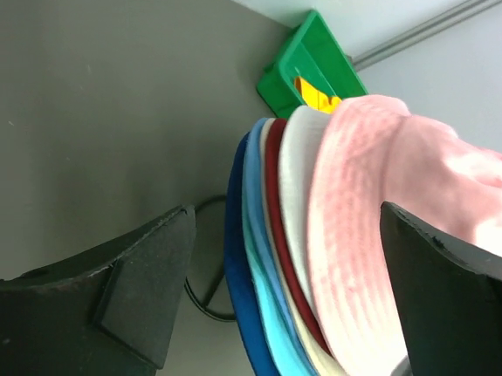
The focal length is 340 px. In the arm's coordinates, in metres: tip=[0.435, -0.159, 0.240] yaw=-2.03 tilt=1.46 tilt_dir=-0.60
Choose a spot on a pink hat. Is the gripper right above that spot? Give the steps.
Pink hat: pixel (381, 153)
Where the gripper would land: (84, 278)
Error right in the picture ≈ 0.090 m
Error up in the picture ≈ 0.069 m
Picture right, in the arm's axes = (cos(yaw), sin(yaw)) = (cos(-2.03), sin(-2.03)) = (-0.443, -0.896)
Picture up, in the arm's axes = (-sin(yaw), cos(yaw)) = (0.896, -0.443)
Move = error right * picture right + error up * picture up = 0.090 * (-0.443, -0.896) + 0.069 * (0.896, -0.443) = (0.022, -0.111) m
New position = tip + move = (0.435, -0.159) + (0.022, -0.111) = (0.457, -0.270) m
Length of the move = sqrt(0.022^2 + (-0.111)^2) = 0.113 m
Lined up (within 0.02 m)? 0.113 >= 0.02, so no
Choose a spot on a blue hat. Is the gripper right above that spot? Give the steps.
Blue hat: pixel (237, 271)
Where the gripper would land: (84, 278)
Error right in the picture ≈ 0.049 m
Error up in the picture ≈ -0.005 m (measured parallel to the ground, though from here the point appears above the landing spot)
Picture right, in the arm's axes = (cos(yaw), sin(yaw)) = (cos(-2.03), sin(-2.03)) = (-0.443, -0.896)
Picture up, in the arm's axes = (-sin(yaw), cos(yaw)) = (0.896, -0.443)
Move = error right * picture right + error up * picture up = 0.049 * (-0.443, -0.896) + (-0.005) * (0.896, -0.443) = (-0.026, -0.042) m
New position = tip + move = (0.435, -0.159) + (-0.026, -0.042) = (0.409, -0.201) m
Length of the move = sqrt((-0.026)^2 + (-0.042)^2) = 0.049 m
Lined up (within 0.02 m)? 0.049 >= 0.02, so no
